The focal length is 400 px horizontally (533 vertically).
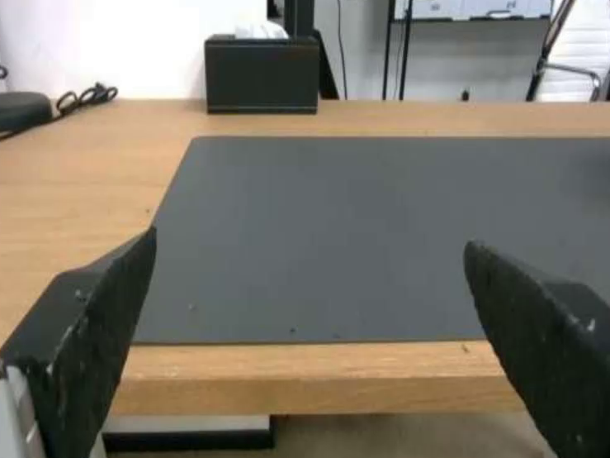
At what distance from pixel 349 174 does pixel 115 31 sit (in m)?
0.59

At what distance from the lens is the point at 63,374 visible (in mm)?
76

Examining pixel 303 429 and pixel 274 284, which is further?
pixel 303 429

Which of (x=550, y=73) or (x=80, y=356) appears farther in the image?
(x=550, y=73)

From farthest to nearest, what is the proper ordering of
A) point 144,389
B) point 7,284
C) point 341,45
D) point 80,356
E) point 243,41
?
1. point 341,45
2. point 243,41
3. point 7,284
4. point 144,389
5. point 80,356

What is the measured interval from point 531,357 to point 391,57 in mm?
3116

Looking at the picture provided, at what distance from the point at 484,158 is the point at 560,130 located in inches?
8.91

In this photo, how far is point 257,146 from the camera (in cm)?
57.8

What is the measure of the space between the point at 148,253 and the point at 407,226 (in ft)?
1.01

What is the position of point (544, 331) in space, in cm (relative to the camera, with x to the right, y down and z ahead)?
(5.5, 1.8, 9.5)

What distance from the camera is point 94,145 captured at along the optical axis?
0.58 meters

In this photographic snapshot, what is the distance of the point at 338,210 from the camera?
41.8 centimetres

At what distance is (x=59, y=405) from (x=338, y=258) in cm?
28.0

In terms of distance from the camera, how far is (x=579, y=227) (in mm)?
404

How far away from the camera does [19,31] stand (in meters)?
0.78

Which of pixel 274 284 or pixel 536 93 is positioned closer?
pixel 274 284

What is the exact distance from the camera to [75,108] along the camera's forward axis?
2.390 feet

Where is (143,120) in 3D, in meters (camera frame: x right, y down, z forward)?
(-0.286, -0.144, 0.696)

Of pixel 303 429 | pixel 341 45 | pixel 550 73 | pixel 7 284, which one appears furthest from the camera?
pixel 341 45

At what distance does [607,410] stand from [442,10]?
9.994 ft

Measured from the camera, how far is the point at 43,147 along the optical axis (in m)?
0.56

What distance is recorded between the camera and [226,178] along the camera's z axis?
0.48 meters

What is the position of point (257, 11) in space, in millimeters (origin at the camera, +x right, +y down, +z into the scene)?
(-96, -327, 819)
